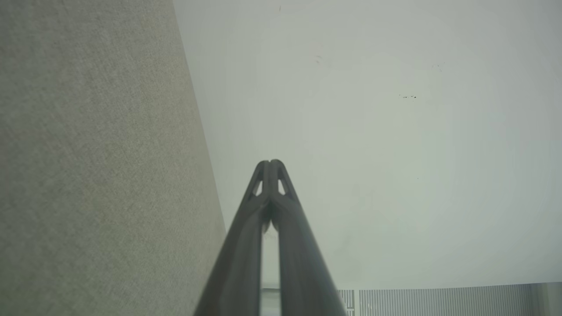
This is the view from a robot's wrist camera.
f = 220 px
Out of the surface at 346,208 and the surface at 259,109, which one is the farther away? surface at 346,208
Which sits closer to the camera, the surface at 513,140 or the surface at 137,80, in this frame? surface at 137,80
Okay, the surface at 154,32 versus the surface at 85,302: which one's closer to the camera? surface at 85,302
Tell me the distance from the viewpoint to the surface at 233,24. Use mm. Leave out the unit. 473
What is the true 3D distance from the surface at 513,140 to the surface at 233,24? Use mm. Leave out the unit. 873
